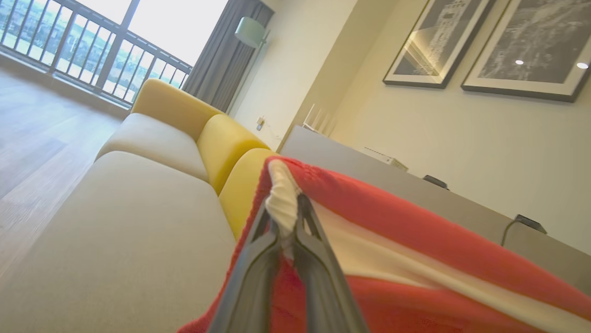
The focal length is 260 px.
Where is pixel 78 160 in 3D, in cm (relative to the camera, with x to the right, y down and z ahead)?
(-131.9, -3.3, 149.0)

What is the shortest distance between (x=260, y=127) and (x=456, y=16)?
1.380m

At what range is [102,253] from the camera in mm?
564

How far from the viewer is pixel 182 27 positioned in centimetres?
263.9

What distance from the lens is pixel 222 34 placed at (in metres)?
2.723

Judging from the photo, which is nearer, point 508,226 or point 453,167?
point 508,226

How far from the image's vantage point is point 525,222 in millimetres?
707

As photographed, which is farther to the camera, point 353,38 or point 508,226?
point 353,38

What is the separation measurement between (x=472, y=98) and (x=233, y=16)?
8.256 feet

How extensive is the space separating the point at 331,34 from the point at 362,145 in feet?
2.639

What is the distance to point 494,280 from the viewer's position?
12.9 centimetres

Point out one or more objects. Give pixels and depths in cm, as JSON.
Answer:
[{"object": "grey ledge", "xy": [422, 190], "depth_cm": 88.5}, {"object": "garment", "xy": [422, 296], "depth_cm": 12.1}]

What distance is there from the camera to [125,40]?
2458 mm

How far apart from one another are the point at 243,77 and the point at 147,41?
103.8 centimetres

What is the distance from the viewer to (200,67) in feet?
8.929

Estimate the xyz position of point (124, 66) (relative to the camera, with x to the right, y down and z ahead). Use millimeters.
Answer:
(-1761, -1028, 2535)

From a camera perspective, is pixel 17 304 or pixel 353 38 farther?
pixel 353 38

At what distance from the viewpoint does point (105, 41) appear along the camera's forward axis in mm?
2392
